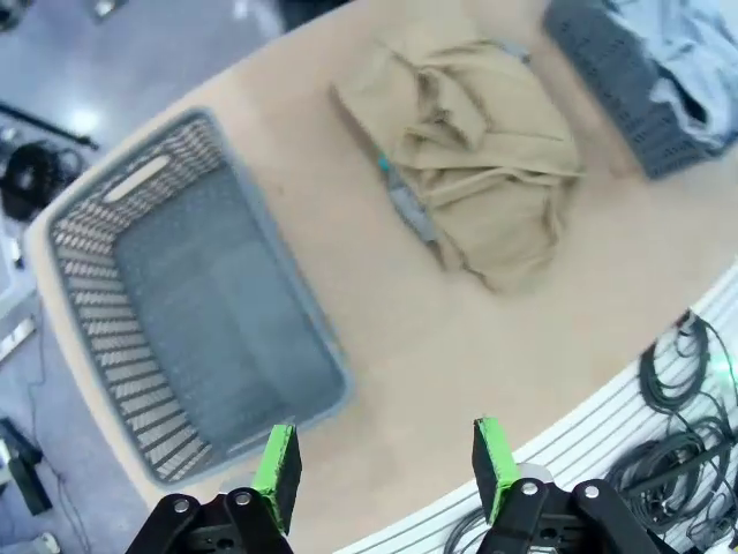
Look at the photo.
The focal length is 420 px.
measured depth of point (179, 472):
14 in
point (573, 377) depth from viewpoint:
18 in
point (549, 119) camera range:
15 in
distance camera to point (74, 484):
51 in
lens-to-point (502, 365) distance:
18 in
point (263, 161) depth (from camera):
19 in
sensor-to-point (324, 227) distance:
18 in
